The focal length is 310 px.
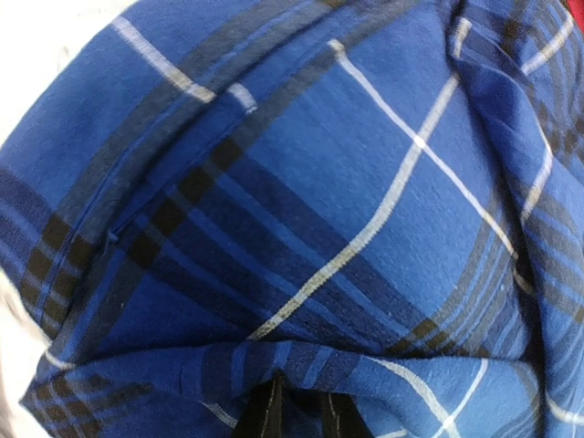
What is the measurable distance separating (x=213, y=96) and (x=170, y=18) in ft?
0.117

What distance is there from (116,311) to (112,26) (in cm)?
9.9

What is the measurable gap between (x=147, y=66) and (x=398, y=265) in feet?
0.345

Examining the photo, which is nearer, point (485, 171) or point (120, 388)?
point (120, 388)

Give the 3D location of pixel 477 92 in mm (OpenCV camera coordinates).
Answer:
(74, -55, 104)

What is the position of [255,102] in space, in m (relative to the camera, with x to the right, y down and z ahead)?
(-0.013, -0.038, 0.089)

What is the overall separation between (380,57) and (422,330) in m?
0.099

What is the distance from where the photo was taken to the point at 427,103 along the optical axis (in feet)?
0.332

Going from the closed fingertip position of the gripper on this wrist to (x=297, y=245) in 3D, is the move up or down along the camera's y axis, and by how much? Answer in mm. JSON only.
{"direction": "up", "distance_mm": 47}

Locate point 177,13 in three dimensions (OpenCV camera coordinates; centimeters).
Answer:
(-4.1, -7.3, 8.3)

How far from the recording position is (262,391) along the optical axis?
0.254ft

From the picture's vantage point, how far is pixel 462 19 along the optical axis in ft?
0.341

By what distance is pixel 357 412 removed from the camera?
0.066 m

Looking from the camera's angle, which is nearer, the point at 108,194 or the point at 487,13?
the point at 108,194

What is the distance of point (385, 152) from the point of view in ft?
0.314

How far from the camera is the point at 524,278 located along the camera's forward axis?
0.112 meters

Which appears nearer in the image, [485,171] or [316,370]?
[316,370]

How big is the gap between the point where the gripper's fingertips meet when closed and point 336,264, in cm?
4.2

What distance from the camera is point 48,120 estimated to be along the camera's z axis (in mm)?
77

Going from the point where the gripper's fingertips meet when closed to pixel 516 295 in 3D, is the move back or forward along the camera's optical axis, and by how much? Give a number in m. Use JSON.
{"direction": "forward", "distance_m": 0.018}

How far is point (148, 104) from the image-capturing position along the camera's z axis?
0.083m

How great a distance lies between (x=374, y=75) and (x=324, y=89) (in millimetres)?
21

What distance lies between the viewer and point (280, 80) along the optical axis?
0.090 m

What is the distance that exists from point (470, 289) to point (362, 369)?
52 millimetres

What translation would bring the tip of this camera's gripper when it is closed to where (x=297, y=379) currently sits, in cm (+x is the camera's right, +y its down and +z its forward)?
(-0.1, -0.9, -1.2)
